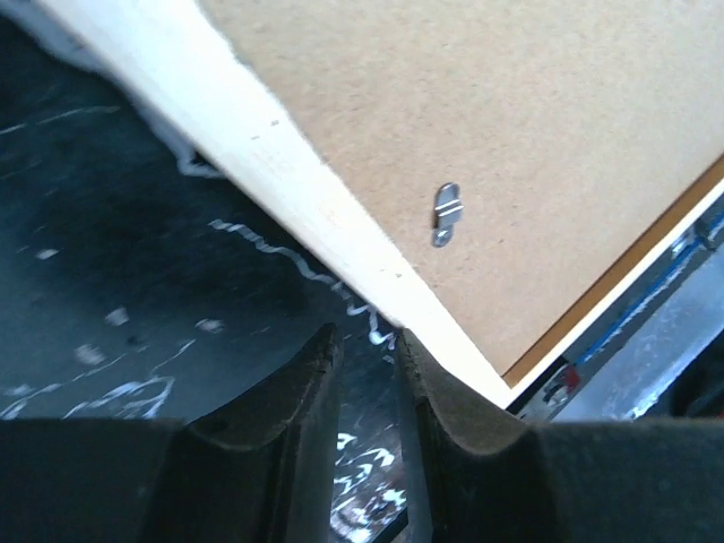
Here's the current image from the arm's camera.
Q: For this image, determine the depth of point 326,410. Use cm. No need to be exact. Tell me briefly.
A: Point 326,410 sits 11 cm from the camera.
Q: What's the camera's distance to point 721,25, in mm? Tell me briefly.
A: Relative to the camera, point 721,25 sits at a depth of 180 mm.
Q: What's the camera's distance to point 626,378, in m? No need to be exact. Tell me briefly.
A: Point 626,378 appears at a camera distance of 0.50 m.
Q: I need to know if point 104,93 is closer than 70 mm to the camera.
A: No.
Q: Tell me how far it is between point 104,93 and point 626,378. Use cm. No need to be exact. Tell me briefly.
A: The segment joining point 104,93 and point 626,378 has a length of 55 cm.
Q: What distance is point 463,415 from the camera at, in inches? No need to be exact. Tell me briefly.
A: Point 463,415 is at a depth of 3 in.
